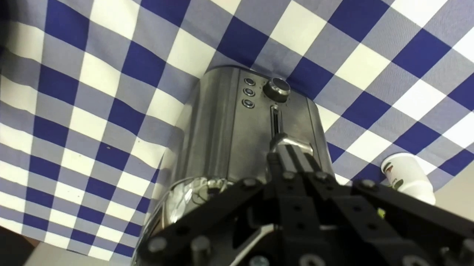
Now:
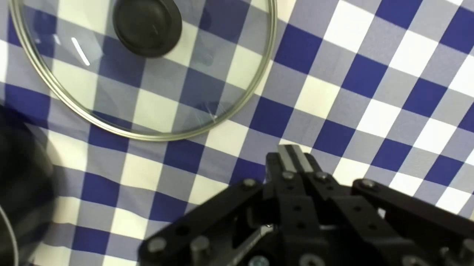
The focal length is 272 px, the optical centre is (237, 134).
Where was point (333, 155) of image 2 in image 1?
[349, 38]
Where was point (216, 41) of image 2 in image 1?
out of view
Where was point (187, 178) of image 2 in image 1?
[169, 31]
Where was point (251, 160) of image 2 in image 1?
[248, 23]
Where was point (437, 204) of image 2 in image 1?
[450, 129]
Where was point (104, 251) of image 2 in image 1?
[75, 103]
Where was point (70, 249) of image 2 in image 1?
[38, 92]
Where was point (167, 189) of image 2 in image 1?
[144, 41]
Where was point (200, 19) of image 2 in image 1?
out of view
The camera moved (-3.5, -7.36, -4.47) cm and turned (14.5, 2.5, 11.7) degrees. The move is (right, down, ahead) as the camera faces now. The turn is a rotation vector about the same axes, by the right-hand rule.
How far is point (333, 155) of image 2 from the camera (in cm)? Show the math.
Same point in image 1: (349, 38)
Lens distortion: small
Without the rotation = (349, 38) rotated by (-14.5, -2.5, -11.7) degrees = (316, 93)
Parallax in y = 93 - 155 = -62 px
Pixels from centre = 93 - 134 = -41 px
Depth = (focal length · move down - pixels from centre · move ahead) / parallax = (272 · (-7.36) - (-41) · (-4.47)) / (-62) = (-2001.92 - 183.27) / (-62) = -2185.19 / (-62) = 35.2 cm
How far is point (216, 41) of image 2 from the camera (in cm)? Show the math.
Same point in image 1: out of view, so can't triangulate
Depth ≈ 29.2 cm
